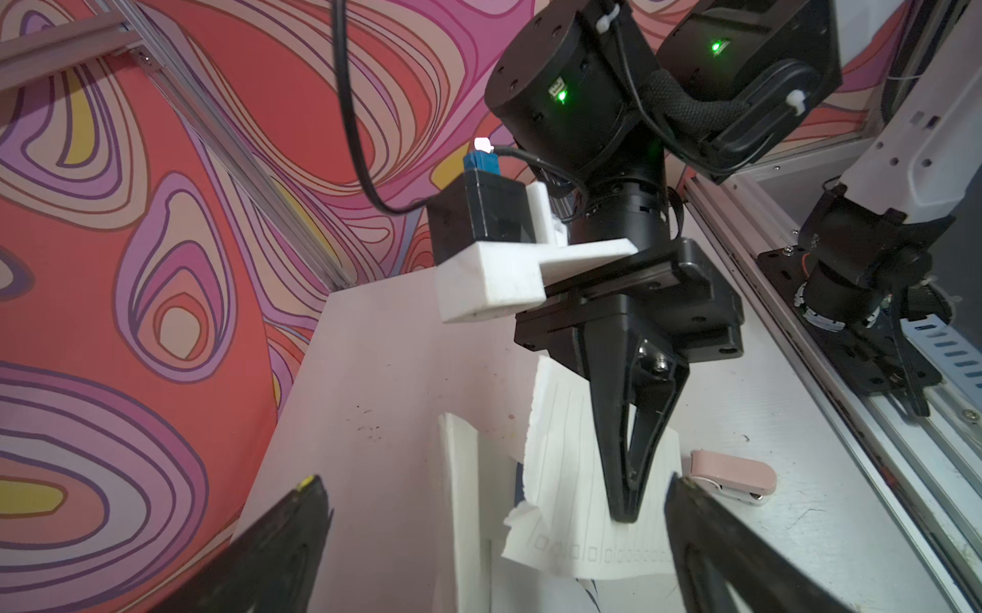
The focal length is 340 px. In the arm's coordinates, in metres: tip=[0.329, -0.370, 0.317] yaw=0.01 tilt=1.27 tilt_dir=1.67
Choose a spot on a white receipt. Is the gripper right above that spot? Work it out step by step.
White receipt: pixel (579, 504)
Going straight down, the gripper lands at: (520, 527)
Gap right in the image: about 0.019 m
Gap up in the image: about 0.010 m
Image right, in the arm's axes = (cos(yaw), sin(yaw)) = (cos(0.01), sin(0.01)) = (1.000, 0.010)
Image up, in the arm's axes = (-sin(yaw), cos(yaw)) = (-0.010, 1.000)
Move = gap right * image right + gap up * image up = 0.019 * (1.000, 0.010) + 0.010 * (-0.010, 1.000) = (0.019, 0.010) m
New position = tip + move = (0.329, -0.370) + (0.019, 0.010) = (0.348, -0.360) m
Length of the move = sqrt(0.019^2 + 0.010^2) = 0.021 m
Lined up (within 0.02 m)? 0.021 >= 0.02, so no
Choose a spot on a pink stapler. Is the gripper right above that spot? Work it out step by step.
Pink stapler: pixel (730, 478)
Going straight down, the gripper lands at: (520, 527)
Gap right in the image: about 0.141 m
Gap up in the image: about 0.080 m
Image right, in the arm's axes = (cos(yaw), sin(yaw)) = (cos(0.01), sin(0.01)) = (1.000, 0.010)
Image up, in the arm's axes = (-sin(yaw), cos(yaw)) = (-0.010, 1.000)
Move = gap right * image right + gap up * image up = 0.141 * (1.000, 0.010) + 0.080 * (-0.010, 1.000) = (0.140, 0.081) m
New position = tip + move = (0.329, -0.370) + (0.140, 0.081) = (0.469, -0.289) m
Length of the move = sqrt(0.140^2 + 0.081^2) = 0.162 m
Lined up (within 0.02 m)? 0.162 >= 0.02, so no
